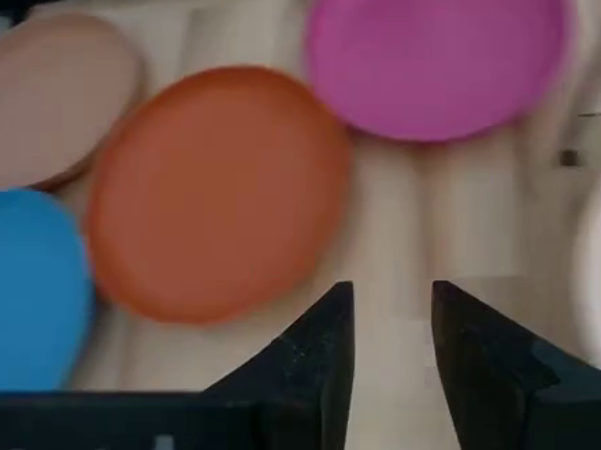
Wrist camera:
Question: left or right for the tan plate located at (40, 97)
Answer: Left.

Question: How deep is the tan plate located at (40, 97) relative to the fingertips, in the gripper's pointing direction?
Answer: 32.7 cm.

